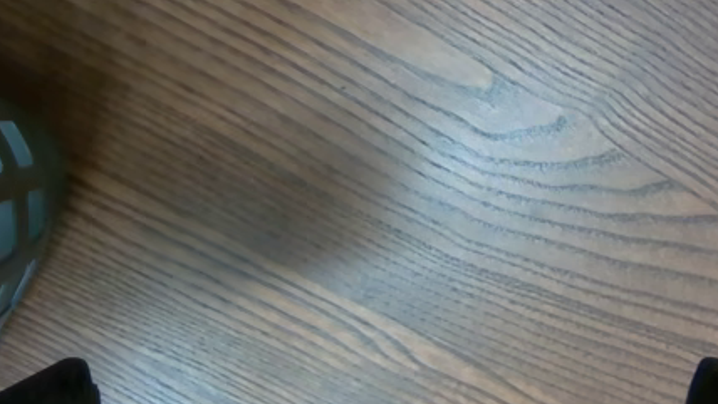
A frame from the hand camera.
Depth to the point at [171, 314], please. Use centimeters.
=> ~25.2 cm.
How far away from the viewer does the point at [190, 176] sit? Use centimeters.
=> ~24.1 cm.
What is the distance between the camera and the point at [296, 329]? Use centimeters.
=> ~25.7 cm.
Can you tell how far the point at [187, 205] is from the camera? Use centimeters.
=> ~24.3 cm.
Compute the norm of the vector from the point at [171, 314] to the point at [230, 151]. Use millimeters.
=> ~81 mm.
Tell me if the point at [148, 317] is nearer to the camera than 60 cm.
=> Yes.
